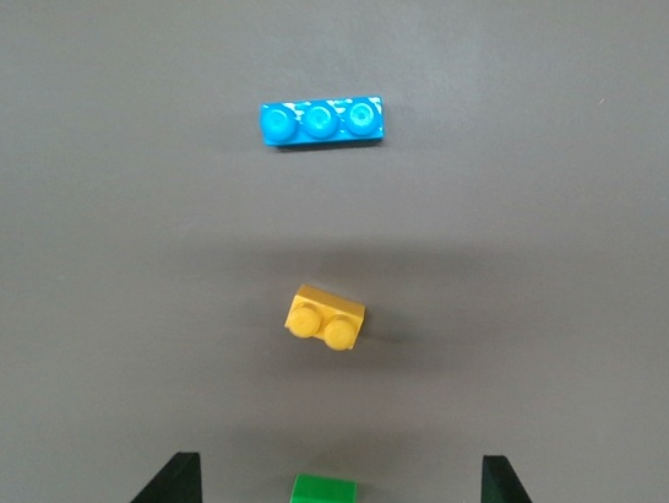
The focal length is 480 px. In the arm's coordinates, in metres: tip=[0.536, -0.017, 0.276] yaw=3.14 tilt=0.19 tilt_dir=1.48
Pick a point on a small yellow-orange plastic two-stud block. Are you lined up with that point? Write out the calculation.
Small yellow-orange plastic two-stud block: pixel (322, 315)
Spot straight below the gripper: (367, 266)
Offset right in the picture ≈ -0.039 m
Offset up in the picture ≈ -0.034 m
Picture right, in the arm's axes = (cos(yaw), sin(yaw)) = (cos(3.14), sin(3.14)) = (-1.000, 0.002)
Picture up, in the arm's axes = (-sin(yaw), cos(yaw)) = (-0.002, -1.000)
Move = offset right · picture right + offset up · picture up = -0.039 · (-1.000, 0.002) + (-0.034) · (-0.002, -1.000) = (0.039, 0.034) m
Goal = tip + move = (0.536, -0.017) + (0.039, 0.034) = (0.575, 0.017) m
Length of the move = √(0.039² + 0.034²) = 0.052 m
Lined up (within 0.02 m)? 0.052 ≥ 0.02, so no
